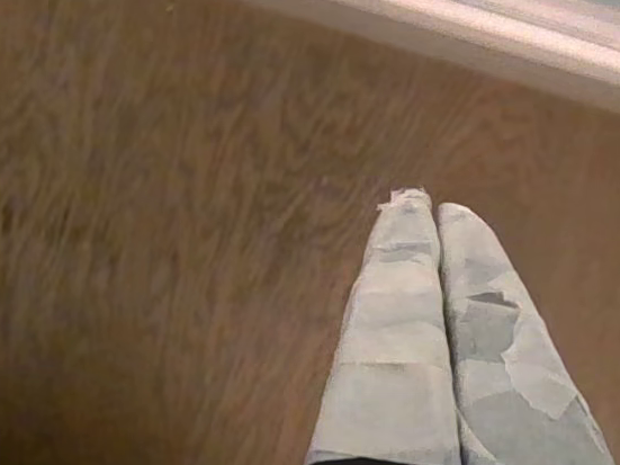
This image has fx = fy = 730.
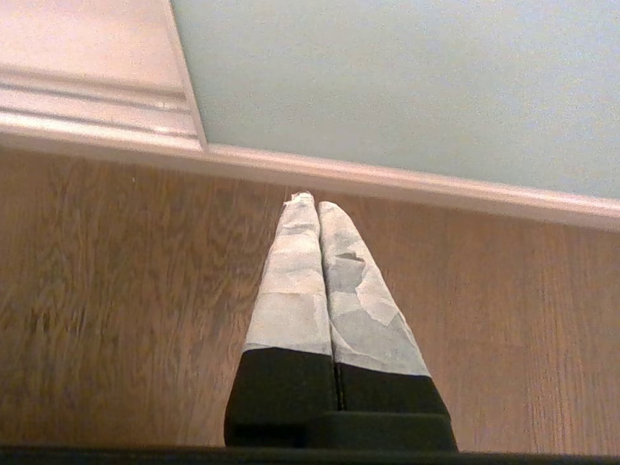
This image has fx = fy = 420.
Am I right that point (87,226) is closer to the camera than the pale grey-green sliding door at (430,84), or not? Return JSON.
{"estimate": false}
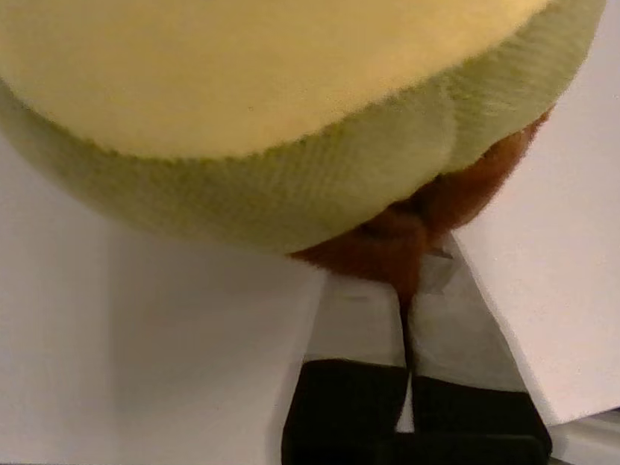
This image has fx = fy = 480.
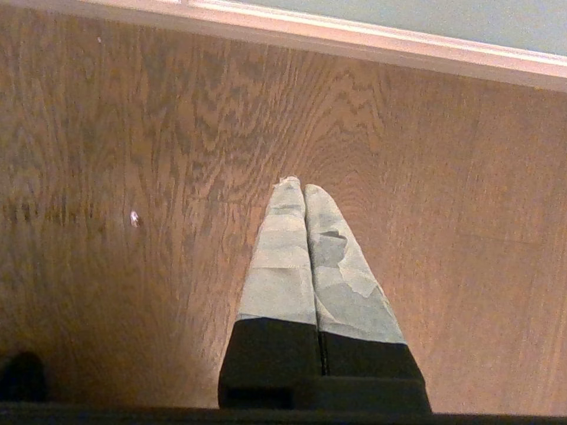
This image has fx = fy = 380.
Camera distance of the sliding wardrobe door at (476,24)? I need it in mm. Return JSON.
{"estimate_mm": 406}
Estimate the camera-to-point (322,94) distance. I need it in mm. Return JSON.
{"estimate_mm": 531}
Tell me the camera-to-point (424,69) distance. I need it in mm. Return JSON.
{"estimate_mm": 535}
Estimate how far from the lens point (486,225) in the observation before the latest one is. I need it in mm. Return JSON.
{"estimate_mm": 178}
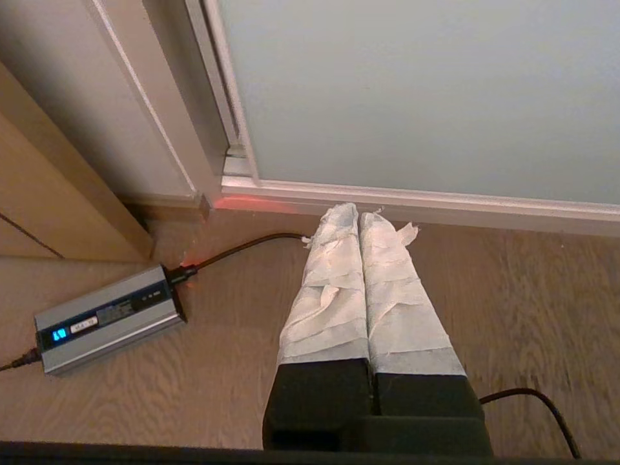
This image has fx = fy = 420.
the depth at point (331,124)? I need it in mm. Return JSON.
{"estimate_mm": 597}
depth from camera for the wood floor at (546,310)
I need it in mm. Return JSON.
{"estimate_mm": 722}
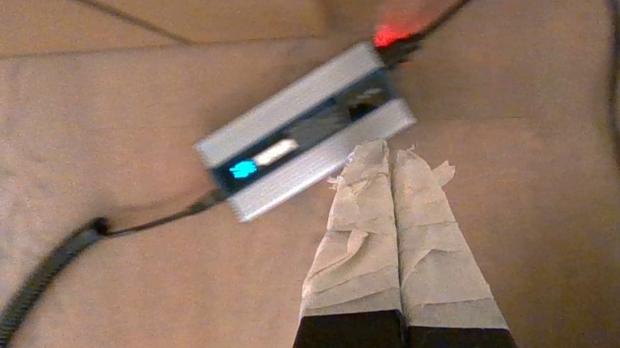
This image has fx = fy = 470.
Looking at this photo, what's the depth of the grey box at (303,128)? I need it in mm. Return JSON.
{"estimate_mm": 497}
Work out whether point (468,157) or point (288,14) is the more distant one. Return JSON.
{"estimate": "point (468,157)"}
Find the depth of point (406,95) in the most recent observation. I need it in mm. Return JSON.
{"estimate_mm": 531}
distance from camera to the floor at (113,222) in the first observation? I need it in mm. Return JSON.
{"estimate_mm": 717}
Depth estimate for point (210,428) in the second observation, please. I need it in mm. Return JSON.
{"estimate_mm": 598}
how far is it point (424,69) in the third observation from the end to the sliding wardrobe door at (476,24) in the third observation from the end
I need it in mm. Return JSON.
{"estimate_mm": 129}
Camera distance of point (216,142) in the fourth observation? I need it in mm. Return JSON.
{"estimate_mm": 529}
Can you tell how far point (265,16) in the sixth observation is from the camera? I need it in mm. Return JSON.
{"estimate_mm": 405}
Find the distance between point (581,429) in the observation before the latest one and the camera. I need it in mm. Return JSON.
{"estimate_mm": 640}
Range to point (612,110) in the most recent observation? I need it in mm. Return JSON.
{"estimate_mm": 509}
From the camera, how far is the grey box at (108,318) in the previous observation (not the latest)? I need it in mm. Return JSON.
{"estimate_mm": 679}
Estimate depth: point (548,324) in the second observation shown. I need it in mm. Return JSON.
{"estimate_mm": 704}
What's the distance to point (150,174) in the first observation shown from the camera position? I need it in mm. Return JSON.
{"estimate_mm": 724}
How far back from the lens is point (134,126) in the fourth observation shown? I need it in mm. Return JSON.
{"estimate_mm": 518}
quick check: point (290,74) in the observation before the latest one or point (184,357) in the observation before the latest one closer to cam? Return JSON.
{"estimate": "point (290,74) in the observation before the latest one"}
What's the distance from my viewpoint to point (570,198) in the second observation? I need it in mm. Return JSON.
{"estimate_mm": 671}
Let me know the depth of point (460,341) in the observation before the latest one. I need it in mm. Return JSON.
{"estimate_mm": 700}
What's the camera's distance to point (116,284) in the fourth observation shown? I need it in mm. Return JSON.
{"estimate_mm": 546}
